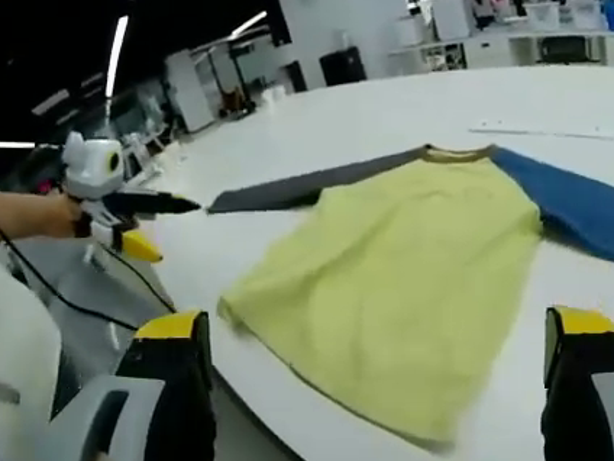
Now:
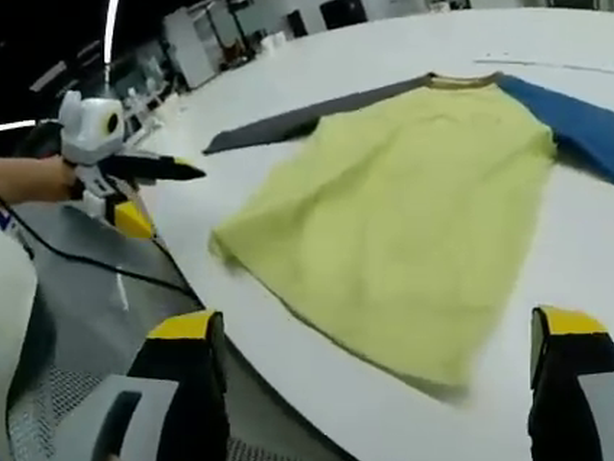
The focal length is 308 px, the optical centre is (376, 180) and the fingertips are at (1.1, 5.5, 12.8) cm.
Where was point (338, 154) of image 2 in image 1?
[339, 230]
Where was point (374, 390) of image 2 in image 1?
[373, 445]
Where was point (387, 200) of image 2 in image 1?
[385, 278]
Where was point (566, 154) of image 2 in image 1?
[552, 231]
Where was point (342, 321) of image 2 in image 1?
[344, 385]
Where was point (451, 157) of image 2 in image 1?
[445, 236]
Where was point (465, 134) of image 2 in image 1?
[459, 210]
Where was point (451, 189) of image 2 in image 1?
[444, 268]
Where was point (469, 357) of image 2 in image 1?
[457, 418]
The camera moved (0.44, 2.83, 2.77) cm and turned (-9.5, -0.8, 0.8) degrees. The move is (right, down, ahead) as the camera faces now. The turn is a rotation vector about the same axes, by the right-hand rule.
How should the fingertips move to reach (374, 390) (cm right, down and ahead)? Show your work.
In image 1: (373, 445)
Lens distortion: too large to triangulate
Depth ~ 15.5 cm
Right of the camera ~ -0.1 cm
Down from the camera ~ 12.7 cm
Offset = (right, down, depth) - fingertips = (-0.1, 12.7, 15.5) - (1.1, 5.5, 12.8) = (-1.2, 7.2, 2.7) cm
If I closed now, would that point be between the fingertips? no
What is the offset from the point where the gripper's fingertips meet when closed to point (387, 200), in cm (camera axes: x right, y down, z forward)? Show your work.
In image 1: (385, 278)
Lens distortion: too large to triangulate
Depth ~ 28.4 cm
Right of the camera = (x - centre x) * depth / focal length = (387 - 376) * 28.4 / 308 = 1.0 cm
Down from the camera = (y - centre y) * depth / focal length = (200 - 180) * 28.4 / 308 = 1.8 cm
Offset = (right, down, depth) - fingertips = (1.0, 1.8, 28.4) - (1.1, 5.5, 12.8) = (-0.1, -3.7, 15.6) cm
If I closed now, would that point be between the fingertips? no
